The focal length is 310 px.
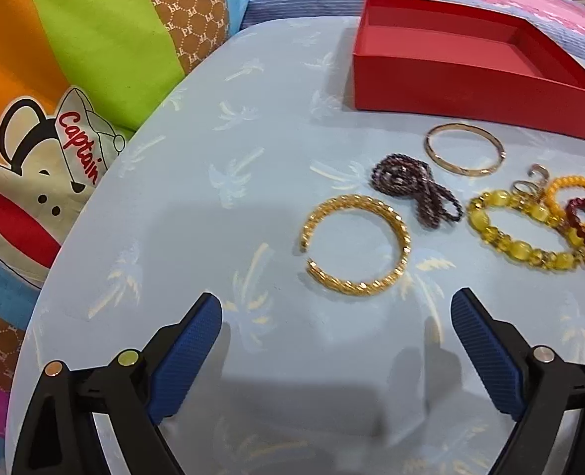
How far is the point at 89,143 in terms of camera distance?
0.258 m

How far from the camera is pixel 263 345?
138mm

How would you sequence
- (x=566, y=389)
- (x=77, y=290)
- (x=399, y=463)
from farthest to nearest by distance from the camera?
(x=77, y=290) → (x=399, y=463) → (x=566, y=389)

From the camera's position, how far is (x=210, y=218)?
0.609 feet

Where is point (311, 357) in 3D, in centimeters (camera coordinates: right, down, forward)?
(0.7, 5.5, 13.2)

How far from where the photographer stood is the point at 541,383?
0.051 metres

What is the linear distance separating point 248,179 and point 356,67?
4.43 inches

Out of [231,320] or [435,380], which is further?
[231,320]

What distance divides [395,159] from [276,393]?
0.501 ft

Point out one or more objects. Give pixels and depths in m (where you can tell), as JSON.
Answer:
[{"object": "gold cuff", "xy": [356, 249], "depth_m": 0.159}, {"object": "thin gold bangle", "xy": [465, 149]}, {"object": "empty red box", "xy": [478, 83], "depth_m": 0.172}, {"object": "cartoon-monkey quilt", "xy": [61, 33]}, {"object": "yellow bead bracelet", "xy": [517, 236]}]

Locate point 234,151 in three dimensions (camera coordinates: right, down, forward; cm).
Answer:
(-4.4, -6.3, 21.8)

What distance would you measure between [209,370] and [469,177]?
0.626ft

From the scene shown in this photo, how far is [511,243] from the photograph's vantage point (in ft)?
0.450

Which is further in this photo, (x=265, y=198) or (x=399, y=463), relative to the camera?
(x=265, y=198)

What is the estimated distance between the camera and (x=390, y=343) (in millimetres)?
129

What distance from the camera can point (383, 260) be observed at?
0.153m

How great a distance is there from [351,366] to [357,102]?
0.623 feet

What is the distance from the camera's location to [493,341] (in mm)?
74
